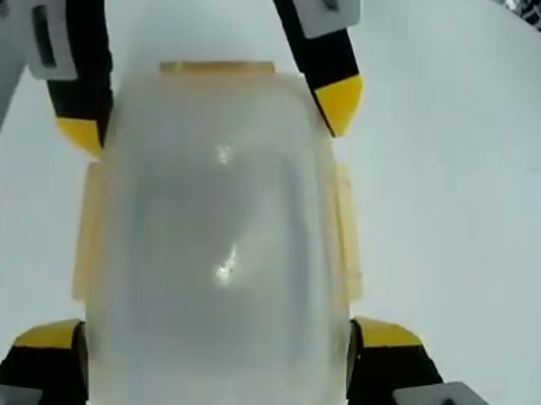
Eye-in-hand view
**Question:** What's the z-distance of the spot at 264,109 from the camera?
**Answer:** 147mm from the camera.

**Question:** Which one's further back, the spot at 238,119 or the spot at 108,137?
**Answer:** The spot at 238,119 is more distant.

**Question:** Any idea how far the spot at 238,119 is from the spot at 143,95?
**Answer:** ~49mm

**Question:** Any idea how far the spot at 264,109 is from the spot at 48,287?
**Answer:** roughly 182mm

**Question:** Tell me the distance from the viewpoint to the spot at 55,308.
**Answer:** Somewhere near 154mm.

